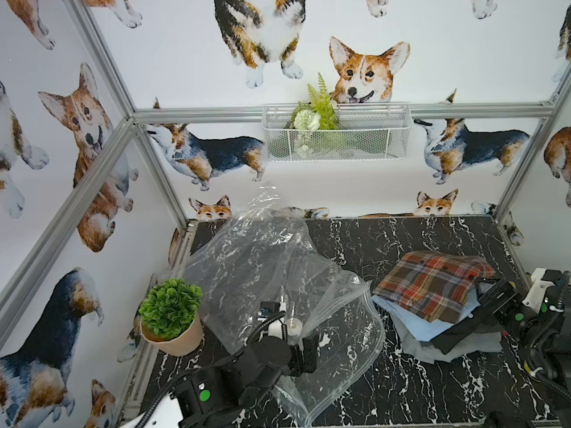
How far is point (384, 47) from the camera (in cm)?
84.4
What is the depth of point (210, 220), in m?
1.265
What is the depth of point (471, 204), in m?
1.261
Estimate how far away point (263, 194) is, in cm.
113.8
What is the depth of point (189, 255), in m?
1.148
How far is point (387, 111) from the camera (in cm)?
92.9
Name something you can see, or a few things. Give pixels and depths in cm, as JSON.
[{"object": "artificial fern with white flower", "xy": [320, 113], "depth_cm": 83.3}, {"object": "green plant in beige pot", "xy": [171, 322], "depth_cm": 82.5}]
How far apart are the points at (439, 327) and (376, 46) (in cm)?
73.1
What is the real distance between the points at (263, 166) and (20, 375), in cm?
78.7
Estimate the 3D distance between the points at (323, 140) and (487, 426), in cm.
76.4
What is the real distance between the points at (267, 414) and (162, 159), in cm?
83.2
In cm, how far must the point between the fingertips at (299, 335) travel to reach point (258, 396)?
20.0
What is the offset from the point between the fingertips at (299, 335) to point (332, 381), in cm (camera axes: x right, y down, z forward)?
7.5, 15.6, 14.3
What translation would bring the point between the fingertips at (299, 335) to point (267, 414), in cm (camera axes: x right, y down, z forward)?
-8.6, 21.8, 9.3
